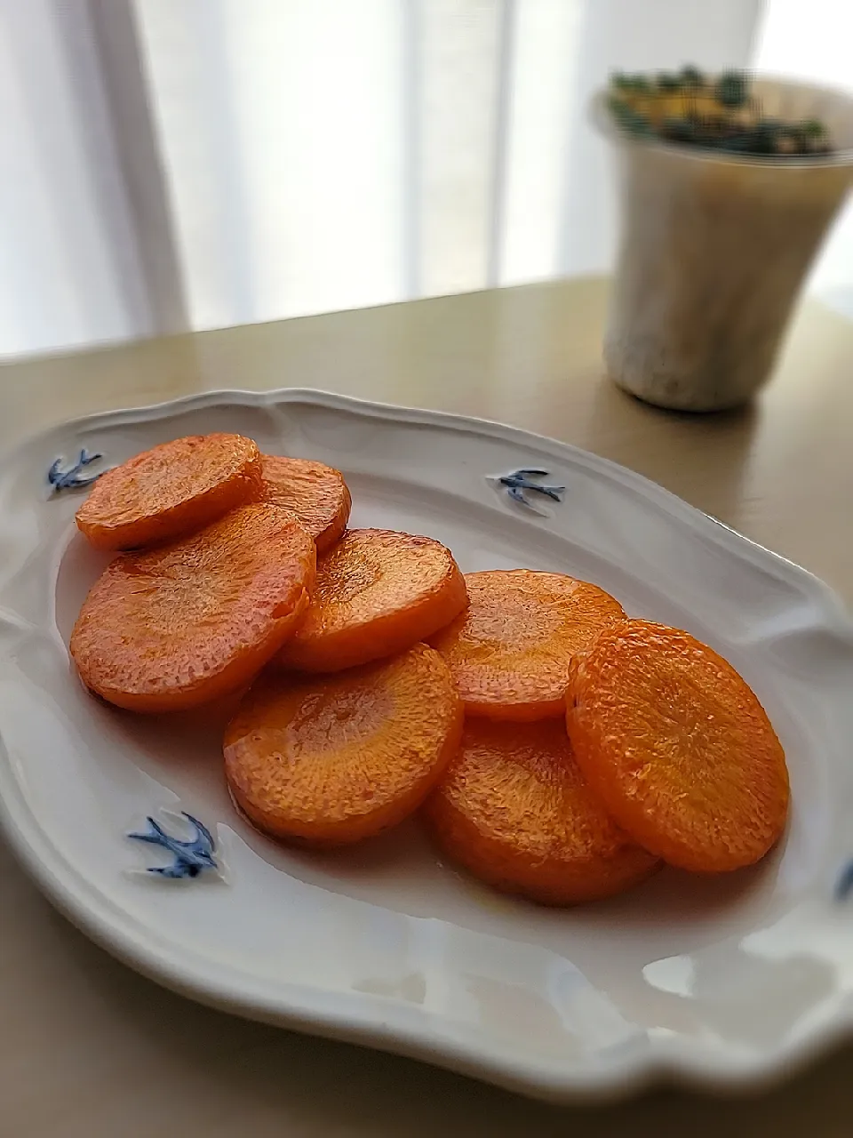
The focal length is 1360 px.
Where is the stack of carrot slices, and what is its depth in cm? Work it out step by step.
Position in the image: (417, 684)
Edges: (81, 531), (780, 832)
Apparent span = sqrt((780 - 81)**2 + (832 - 531)**2) = 761 px
True span ~ 12.0 cm
Distance = focal length * true span / apparent span = 1360 * 12.0 / 761 = 21.4 cm
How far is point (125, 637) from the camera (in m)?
0.222
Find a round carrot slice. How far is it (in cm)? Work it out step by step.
Position in the image: (195, 613)
Edges: (83, 681), (311, 540)
Apparent span = sqrt((311 - 83)**2 + (681 - 540)**2) = 268 px
True span ~ 4.4 cm
Distance = focal length * true span / apparent span = 1360 * 4.4 / 268 = 22.3 cm
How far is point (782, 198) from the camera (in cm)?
27.1
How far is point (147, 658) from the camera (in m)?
0.217
